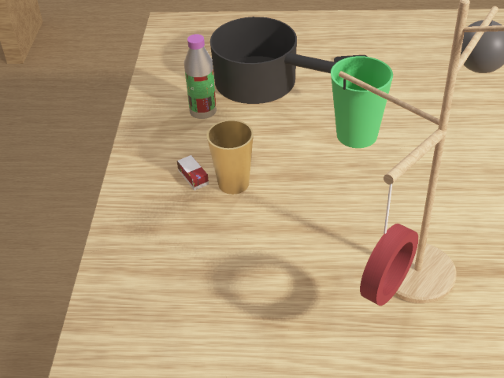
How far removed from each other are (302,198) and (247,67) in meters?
0.294

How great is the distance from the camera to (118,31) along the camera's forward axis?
11.250 ft

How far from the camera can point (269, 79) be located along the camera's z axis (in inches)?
56.33

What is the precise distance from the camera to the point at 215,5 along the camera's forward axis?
3.567 m

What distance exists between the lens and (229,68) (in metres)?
1.424

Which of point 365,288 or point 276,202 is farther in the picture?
point 276,202

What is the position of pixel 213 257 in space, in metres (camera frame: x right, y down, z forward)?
(-0.061, 0.107, 1.181)

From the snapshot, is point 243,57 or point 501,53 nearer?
point 501,53

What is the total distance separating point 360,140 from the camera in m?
1.076

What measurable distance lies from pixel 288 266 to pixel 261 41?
58.3 centimetres

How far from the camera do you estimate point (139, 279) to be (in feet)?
3.786

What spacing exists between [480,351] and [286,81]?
2.158 ft

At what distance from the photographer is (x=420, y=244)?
3.566 ft

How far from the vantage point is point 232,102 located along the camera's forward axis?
1.472m

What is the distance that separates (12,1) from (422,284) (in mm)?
2549

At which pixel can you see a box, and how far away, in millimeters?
(193, 172), 1289 millimeters

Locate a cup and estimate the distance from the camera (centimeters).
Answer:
(231, 159), 121.7 centimeters

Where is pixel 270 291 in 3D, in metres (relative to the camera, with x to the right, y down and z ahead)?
(0.028, 0.154, 1.126)

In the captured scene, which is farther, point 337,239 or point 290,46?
point 290,46
